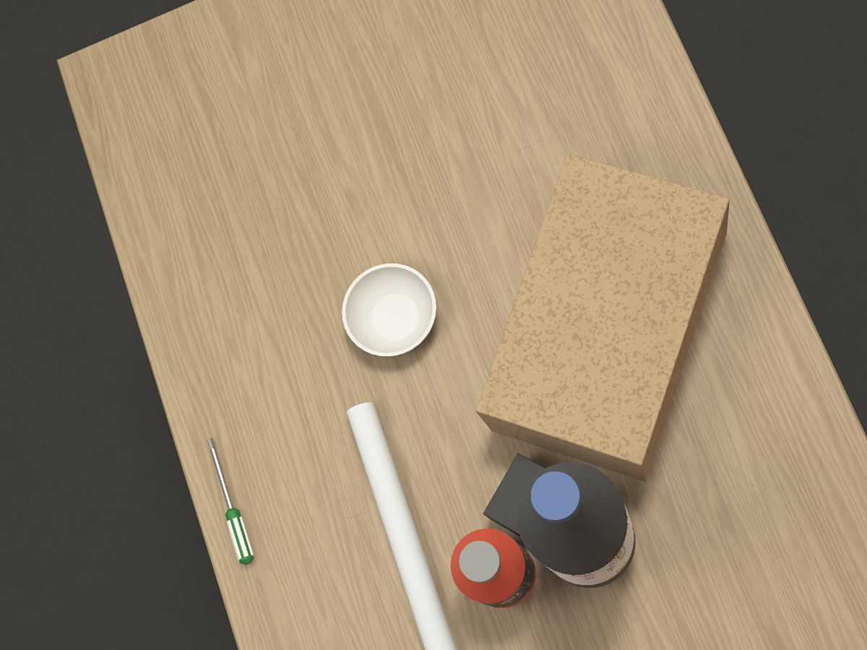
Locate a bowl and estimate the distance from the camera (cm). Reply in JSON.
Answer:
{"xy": [389, 310], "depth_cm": 120.9}

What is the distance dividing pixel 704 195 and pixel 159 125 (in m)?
0.53

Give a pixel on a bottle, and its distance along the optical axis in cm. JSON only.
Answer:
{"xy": [493, 568], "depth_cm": 101.3}

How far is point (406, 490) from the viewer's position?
1171 mm

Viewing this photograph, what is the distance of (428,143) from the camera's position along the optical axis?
124.6cm

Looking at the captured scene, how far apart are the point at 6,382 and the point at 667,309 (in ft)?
4.77

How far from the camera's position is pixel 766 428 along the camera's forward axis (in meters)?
1.13

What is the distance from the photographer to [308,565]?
3.840 ft

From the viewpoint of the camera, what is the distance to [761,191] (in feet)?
6.83

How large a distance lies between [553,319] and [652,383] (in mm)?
93

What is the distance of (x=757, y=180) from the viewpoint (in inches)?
82.20

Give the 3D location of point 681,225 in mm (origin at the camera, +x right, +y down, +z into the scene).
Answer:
(197, -79, 1088)

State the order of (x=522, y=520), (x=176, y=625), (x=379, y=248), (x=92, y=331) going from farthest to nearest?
1. (x=92, y=331)
2. (x=176, y=625)
3. (x=379, y=248)
4. (x=522, y=520)

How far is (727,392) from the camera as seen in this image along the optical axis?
114.3 centimetres

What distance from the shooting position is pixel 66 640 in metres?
2.10

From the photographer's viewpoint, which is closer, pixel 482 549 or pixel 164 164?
pixel 482 549

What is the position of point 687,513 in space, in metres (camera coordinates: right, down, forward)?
(0.208, 0.154, 1.125)

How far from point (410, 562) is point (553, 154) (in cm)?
38.1

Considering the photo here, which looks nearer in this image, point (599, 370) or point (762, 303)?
point (599, 370)
